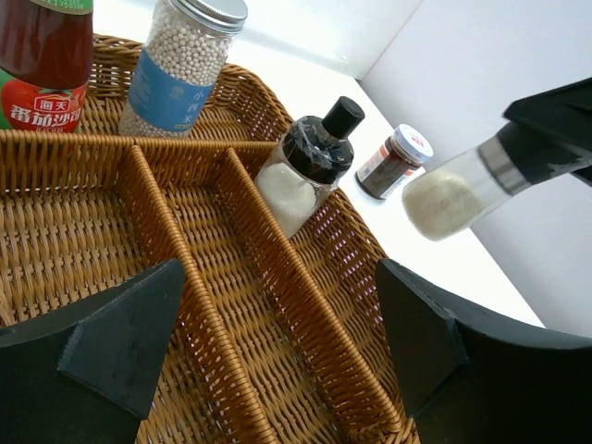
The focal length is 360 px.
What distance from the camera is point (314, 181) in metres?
0.286

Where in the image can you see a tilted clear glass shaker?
(444,196)

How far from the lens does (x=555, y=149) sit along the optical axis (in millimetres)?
244

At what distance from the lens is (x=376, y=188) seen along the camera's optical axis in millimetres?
513

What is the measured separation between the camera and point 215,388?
0.717 ft

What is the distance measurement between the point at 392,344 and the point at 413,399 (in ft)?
0.072

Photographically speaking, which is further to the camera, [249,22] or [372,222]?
[249,22]

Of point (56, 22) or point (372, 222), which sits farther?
point (372, 222)

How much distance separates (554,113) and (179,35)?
25.8 centimetres

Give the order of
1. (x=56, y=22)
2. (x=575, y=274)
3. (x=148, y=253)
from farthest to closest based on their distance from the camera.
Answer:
(x=575, y=274) → (x=148, y=253) → (x=56, y=22)

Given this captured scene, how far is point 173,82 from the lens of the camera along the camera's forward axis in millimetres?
268

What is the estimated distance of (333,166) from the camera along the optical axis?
0.279 meters

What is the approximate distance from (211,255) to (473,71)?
0.650 metres

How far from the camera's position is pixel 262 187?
0.310m

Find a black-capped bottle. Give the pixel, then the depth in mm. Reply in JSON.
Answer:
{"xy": [310, 166], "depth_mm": 278}

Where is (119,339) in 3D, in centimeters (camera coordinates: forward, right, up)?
(9.6, -4.5, -3.0)

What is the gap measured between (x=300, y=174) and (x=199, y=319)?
13.4 centimetres

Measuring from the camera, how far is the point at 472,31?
0.679 meters

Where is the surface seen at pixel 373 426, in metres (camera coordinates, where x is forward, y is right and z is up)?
(0.243, 0.057, -0.136)
